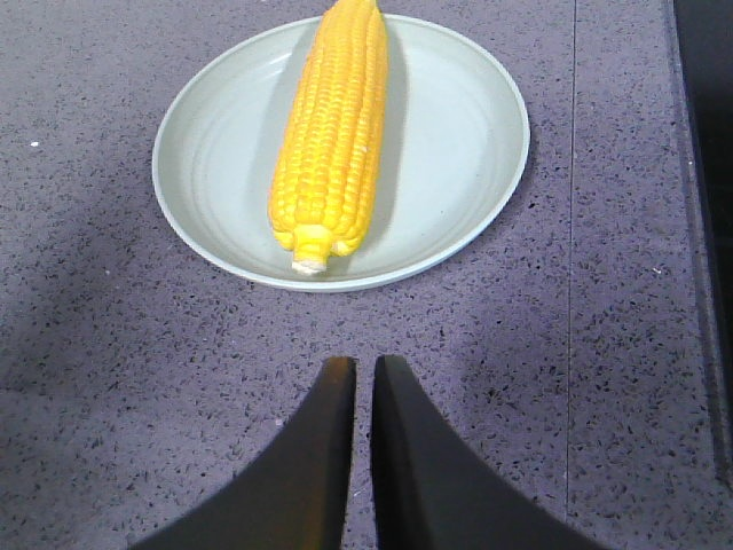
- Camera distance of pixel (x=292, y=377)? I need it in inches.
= 9.7
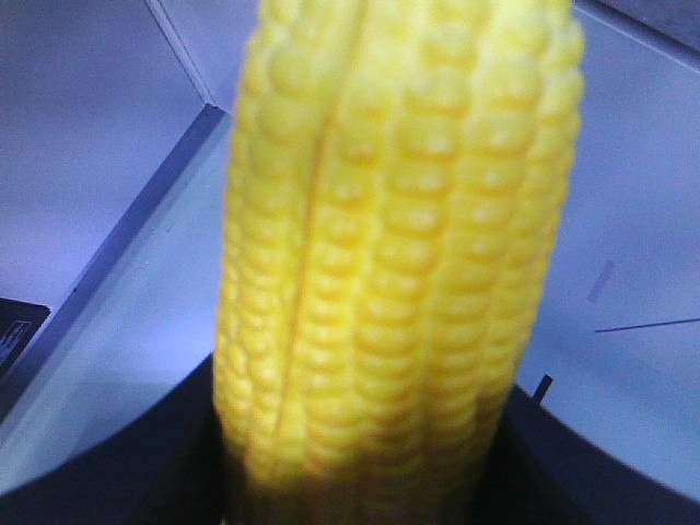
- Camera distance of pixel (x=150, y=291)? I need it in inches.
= 48.2
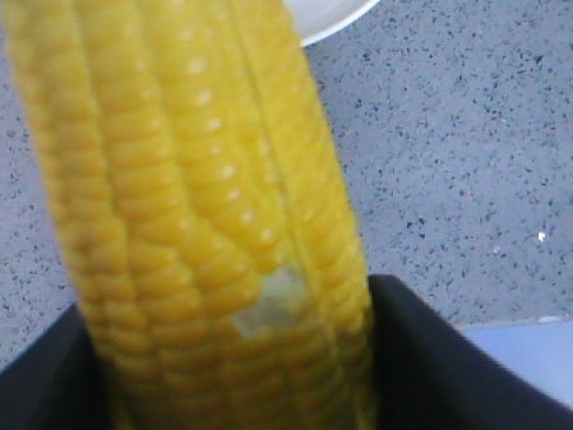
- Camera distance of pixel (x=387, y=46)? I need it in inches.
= 11.8
